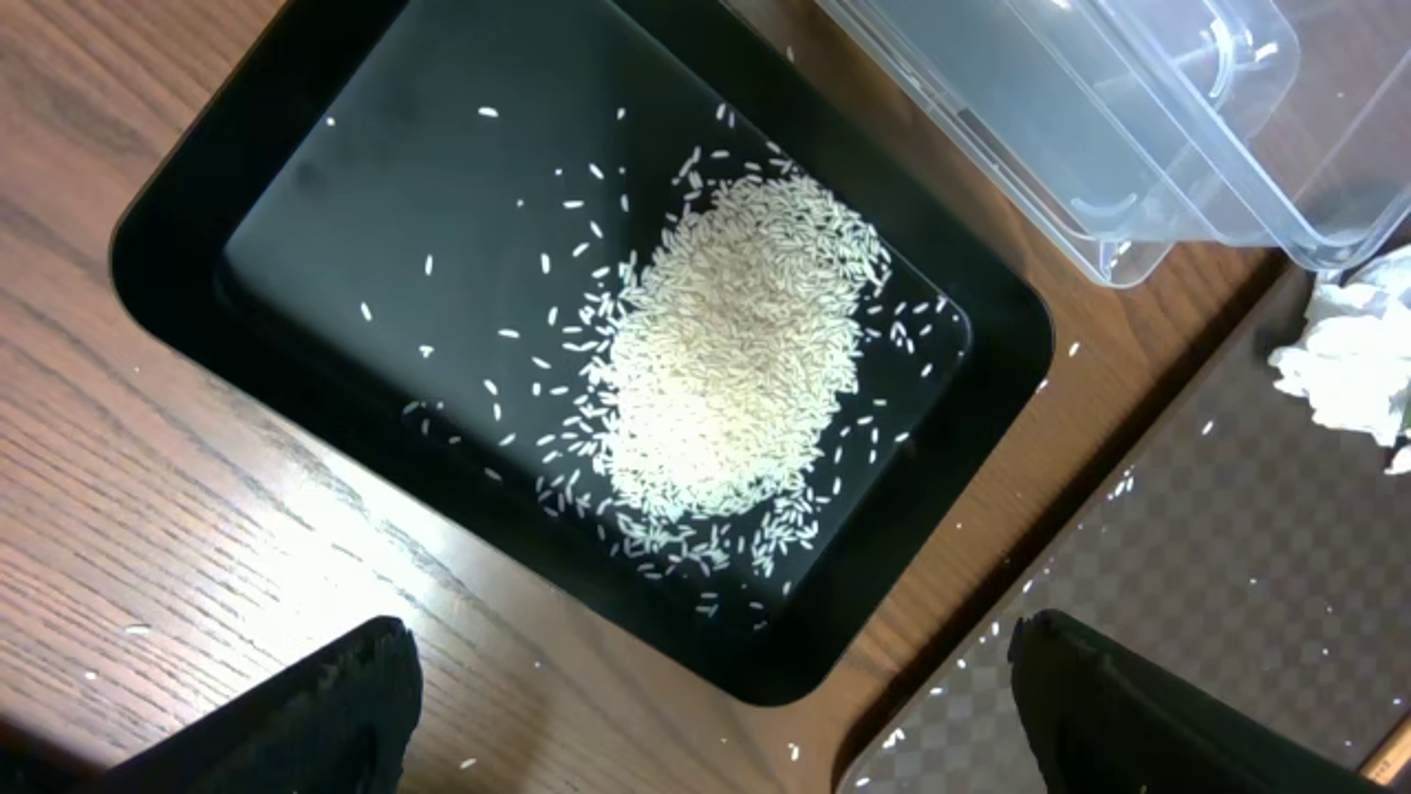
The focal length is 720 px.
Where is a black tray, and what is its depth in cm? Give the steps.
Pixel: (340, 173)
Edge pixels: (250, 53), (957, 495)
Size in the image = √((957 - 250)² + (495 - 53)²) = 834 px
Actual size ≈ 27.7 cm
Depth = focal length × actual size / size in the image = 720 × 27.7 / 834 = 23.9 cm
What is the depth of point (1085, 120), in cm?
24.1
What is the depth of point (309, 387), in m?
0.247
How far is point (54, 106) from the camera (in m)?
0.225
